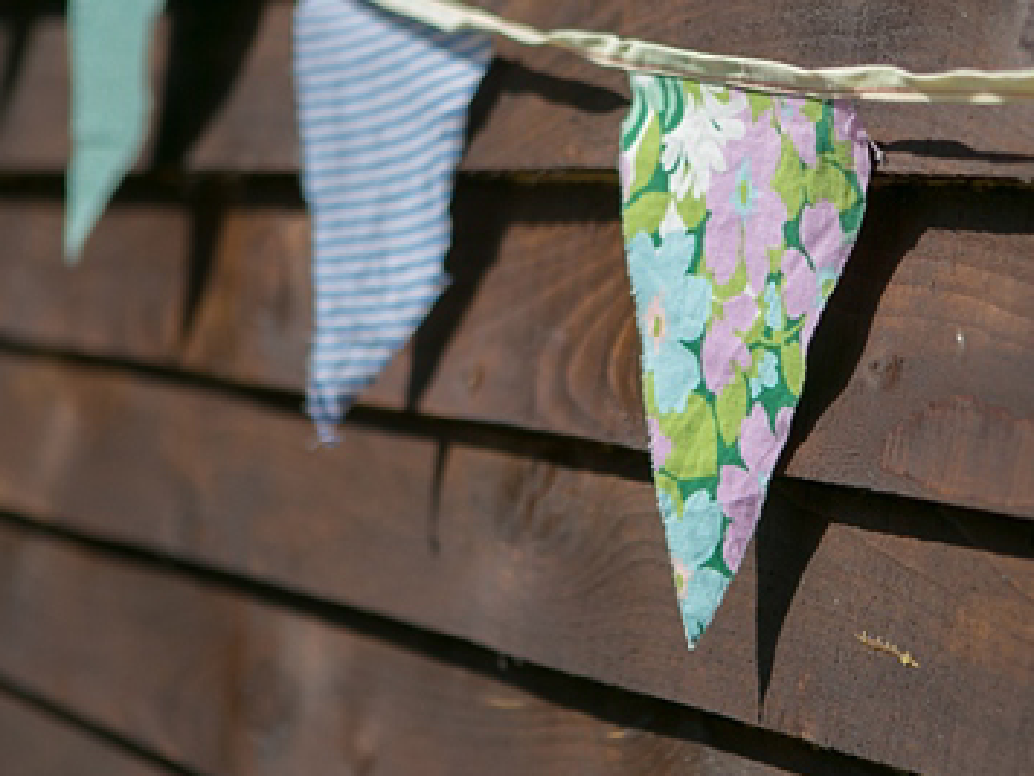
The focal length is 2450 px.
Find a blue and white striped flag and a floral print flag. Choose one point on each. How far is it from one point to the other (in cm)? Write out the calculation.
Blue and white striped flag: pixel (376, 181), depth ≈ 107.1 cm
Floral print flag: pixel (730, 297), depth ≈ 88.9 cm
Offset in the image plane ≈ 16.4 cm
Depth offset = 107.1 - 88.9 = 18.2 cm
Total distance = sqrt(offset in the image plane^2 + depth offset^2) = sqrt(16.4^2 + 18.2^2) = 24.5 cm
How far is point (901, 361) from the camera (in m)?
0.887
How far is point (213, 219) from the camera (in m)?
1.287
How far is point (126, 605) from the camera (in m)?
1.364
